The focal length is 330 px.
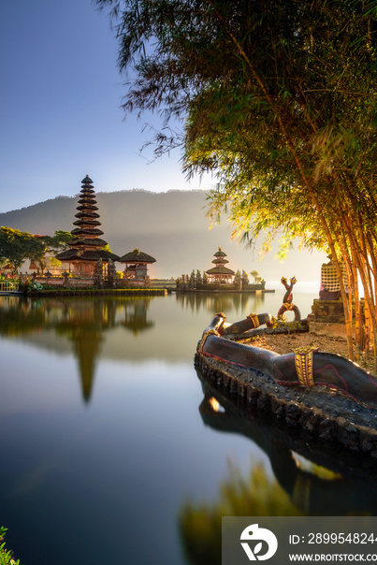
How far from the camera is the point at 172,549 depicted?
83.7 inches

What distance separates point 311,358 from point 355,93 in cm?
260

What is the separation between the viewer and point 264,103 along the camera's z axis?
139 inches

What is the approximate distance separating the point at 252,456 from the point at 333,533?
116 cm

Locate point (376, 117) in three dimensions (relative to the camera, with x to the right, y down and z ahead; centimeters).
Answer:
(155, -136, 285)

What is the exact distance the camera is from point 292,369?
13.1 ft

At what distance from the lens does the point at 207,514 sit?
2.50 m

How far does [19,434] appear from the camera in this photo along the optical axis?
148 inches

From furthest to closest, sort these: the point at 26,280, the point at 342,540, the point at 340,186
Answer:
the point at 26,280, the point at 340,186, the point at 342,540

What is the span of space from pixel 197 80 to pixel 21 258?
41.1 m

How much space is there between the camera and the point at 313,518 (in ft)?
7.85

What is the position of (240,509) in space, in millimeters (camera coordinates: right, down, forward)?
(406, 1765, 2525)

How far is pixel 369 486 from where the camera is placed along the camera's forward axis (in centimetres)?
276

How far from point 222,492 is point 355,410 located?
5.26ft

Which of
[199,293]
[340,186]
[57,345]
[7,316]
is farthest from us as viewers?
[199,293]

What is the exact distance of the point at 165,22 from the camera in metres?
3.80

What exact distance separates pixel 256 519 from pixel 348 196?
374 cm

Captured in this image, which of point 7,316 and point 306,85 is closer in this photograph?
point 306,85

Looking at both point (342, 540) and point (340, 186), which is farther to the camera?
point (340, 186)

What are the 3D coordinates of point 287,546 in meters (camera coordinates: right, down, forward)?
(0.66, 1.76, 2.15)

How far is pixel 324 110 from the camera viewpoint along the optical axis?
360 centimetres

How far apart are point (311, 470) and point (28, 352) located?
22.8ft

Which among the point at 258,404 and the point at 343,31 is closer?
the point at 343,31
